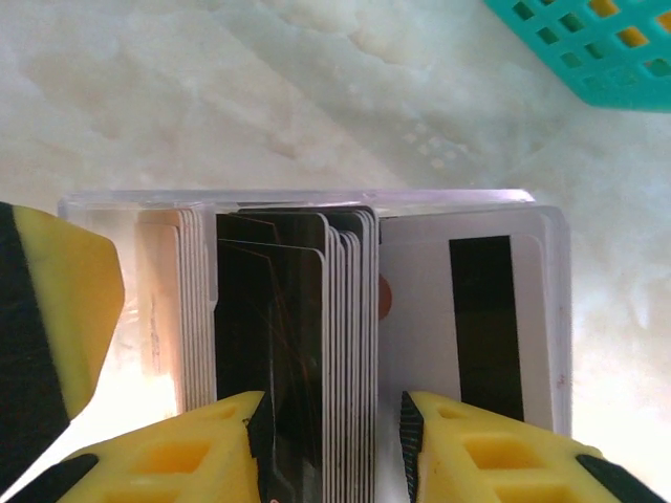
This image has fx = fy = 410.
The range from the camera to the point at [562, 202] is 6.0 in.
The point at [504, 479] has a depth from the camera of 2.3 in.
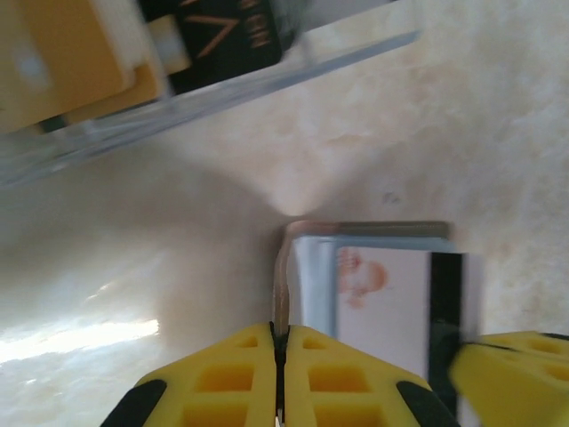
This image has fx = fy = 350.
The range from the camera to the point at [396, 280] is 5.4 in.
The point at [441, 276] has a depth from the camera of 5.1 in.
